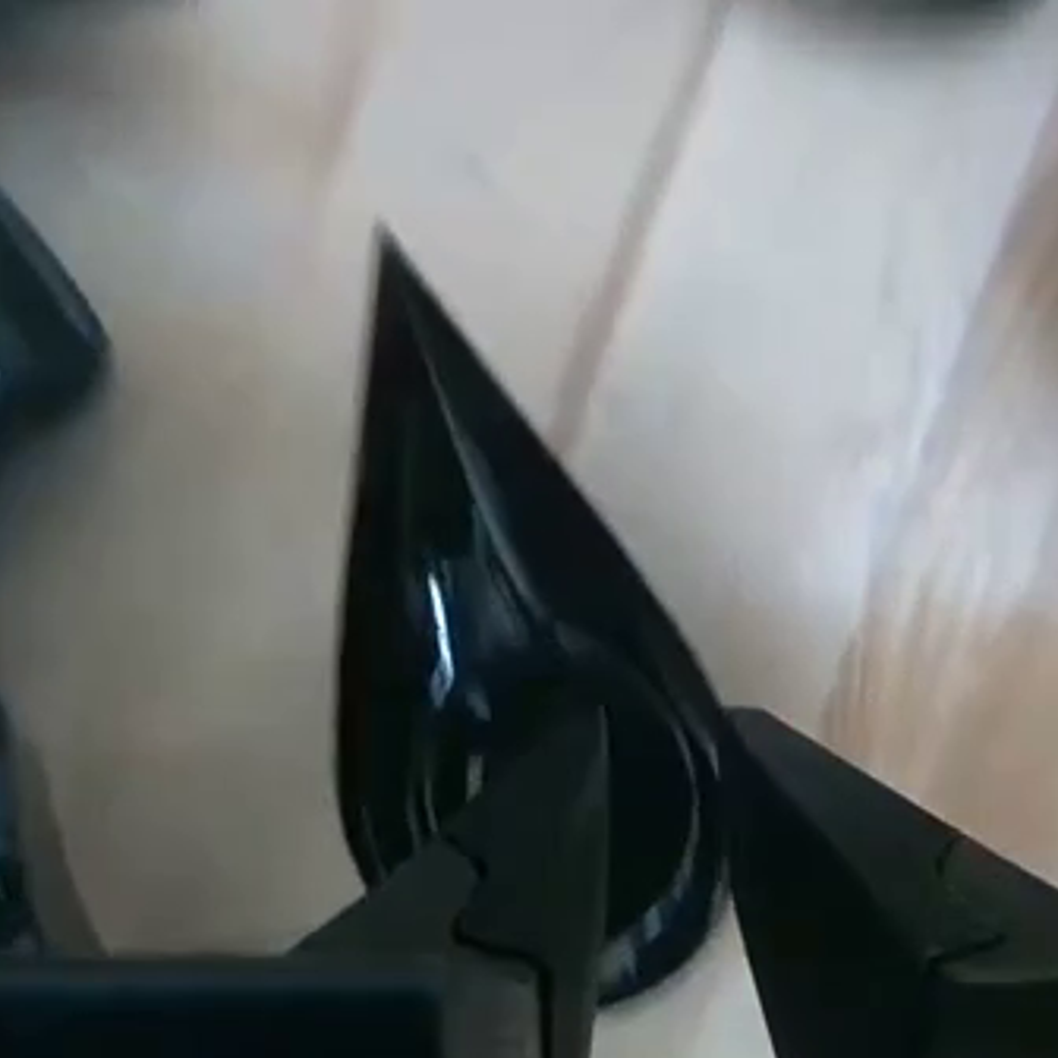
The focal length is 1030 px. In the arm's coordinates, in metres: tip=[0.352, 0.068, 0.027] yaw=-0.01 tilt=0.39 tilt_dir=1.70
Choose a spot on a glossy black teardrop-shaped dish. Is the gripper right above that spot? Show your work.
Glossy black teardrop-shaped dish: pixel (508, 625)
Spot straight below the gripper: (659, 722)
Error right in the picture ≈ -0.018 m
Error up in the picture ≈ 0.012 m
Picture right, in the arm's axes = (cos(yaw), sin(yaw)) = (cos(-0.01), sin(-0.01)) = (1.000, -0.010)
Picture up, in the arm's axes = (-sin(yaw), cos(yaw)) = (0.010, 1.000)
Move = error right * picture right + error up * picture up = -0.018 * (1.000, -0.010) + 0.012 * (0.010, 1.000) = (-0.018, 0.012) m
Target = tip + move = (0.352, 0.068) + (-0.018, 0.012) = (0.334, 0.080) m
Distance to move = sqrt((-0.018)^2 + 0.012^2) = 0.022 m
Lined up (within 0.02 m)? 0.022 >= 0.02, so no
